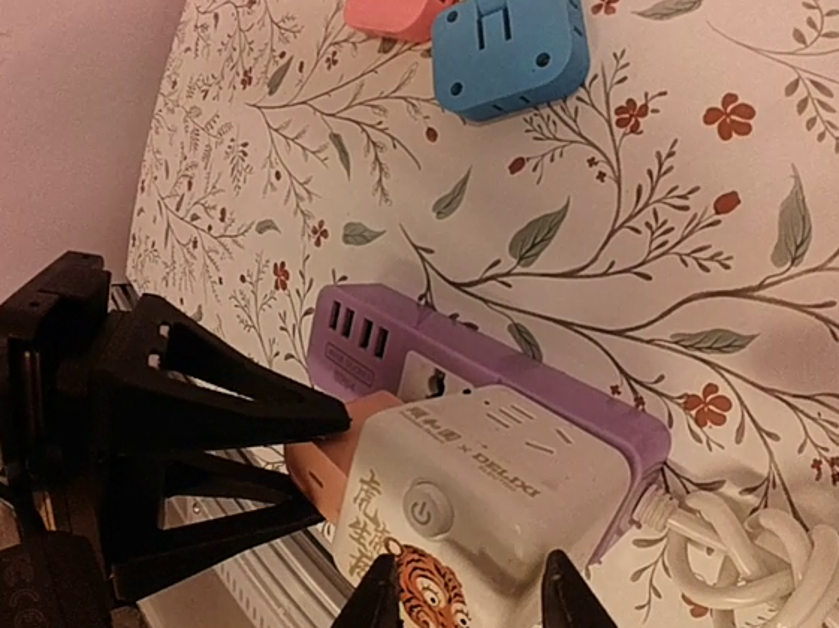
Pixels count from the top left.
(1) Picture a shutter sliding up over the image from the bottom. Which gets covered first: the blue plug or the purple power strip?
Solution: The purple power strip
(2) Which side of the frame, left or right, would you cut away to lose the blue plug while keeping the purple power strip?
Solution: Right
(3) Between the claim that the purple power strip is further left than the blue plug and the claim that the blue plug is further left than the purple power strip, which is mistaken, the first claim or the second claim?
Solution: The second claim
